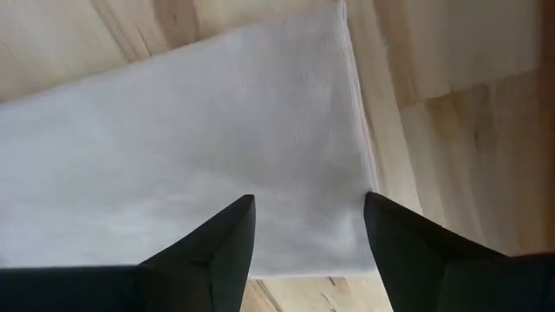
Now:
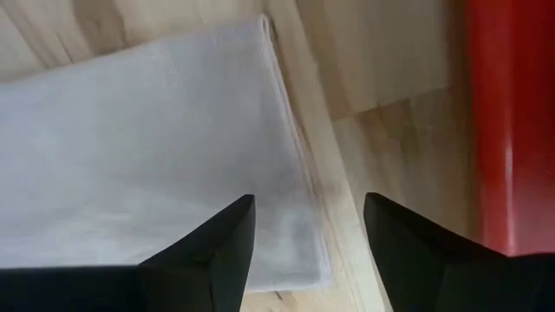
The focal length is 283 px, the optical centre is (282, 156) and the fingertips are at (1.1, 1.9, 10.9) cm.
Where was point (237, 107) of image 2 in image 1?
[307, 95]
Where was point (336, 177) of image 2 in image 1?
[401, 166]
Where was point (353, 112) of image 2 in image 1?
[424, 98]
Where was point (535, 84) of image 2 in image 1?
out of view
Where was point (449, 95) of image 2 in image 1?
[536, 79]
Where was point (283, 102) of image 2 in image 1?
[355, 91]
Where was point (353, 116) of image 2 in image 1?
[423, 103]
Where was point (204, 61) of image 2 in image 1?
[277, 50]
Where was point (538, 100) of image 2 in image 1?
out of view
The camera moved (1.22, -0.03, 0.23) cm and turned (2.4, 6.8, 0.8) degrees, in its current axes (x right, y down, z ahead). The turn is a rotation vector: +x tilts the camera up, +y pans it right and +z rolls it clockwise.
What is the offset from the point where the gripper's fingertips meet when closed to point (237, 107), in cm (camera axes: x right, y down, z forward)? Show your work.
Match in image 1: (307, 95)
Lens distortion: small
With the camera's turn undone = (307, 95) rotated by (-2.4, -6.8, -0.8) degrees = (273, 107)
Shift in x = 273 - 237 = 36 px
Pixels from centre = 273 - 282 = -9 px
Depth = (focal length × move right - pixels from centre × move ahead) / shift = (283 × 1.22 - (-9) × 0.23) / 36 = (345.26 - (-2.07)) / 36 = 347.33 / 36 = 9.6 cm
Right of the camera = (x - centre x) × depth / focal length = (237 - 282) × 9.6 / 283 = -1.5 cm
Down from the camera = (y - centre y) × depth / focal length = (107 - 156) × 9.6 / 283 = -1.7 cm
Offset = (right, down, depth) - fingertips = (-1.5, -1.7, 9.6) - (1.1, 1.9, 10.9) = (-2.6, -3.6, -1.3) cm
Would the fingertips close on that exact spot? no
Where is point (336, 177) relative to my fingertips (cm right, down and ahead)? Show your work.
Match in image 1: (401, 166)
Lens distortion: small
With the camera's turn undone = (401, 166) rotated by (-2.4, -6.8, -0.8) degrees = (364, 176)
Shift in x = 364 - 336 = 28 px
Pixels from centre = 364 - 282 = 82 px
Depth = (focal length × move right - pixels from centre × move ahead) / shift = (283 × 1.22 - 82 × 0.23) / 28 = (345.26 - 18.86) / 28 = 326.4 / 28 = 11.7 cm
Right of the camera = (x - centre x) × depth / focal length = (336 - 282) × 11.7 / 283 = 2.2 cm
Down from the camera = (y - centre y) × depth / focal length = (177 - 156) × 11.7 / 283 = 0.9 cm
Offset = (right, down, depth) - fingertips = (2.2, 0.9, 11.7) - (1.1, 1.9, 10.9) = (1.1, -1.0, 0.8) cm
Would the fingertips close on that exact spot? maybe
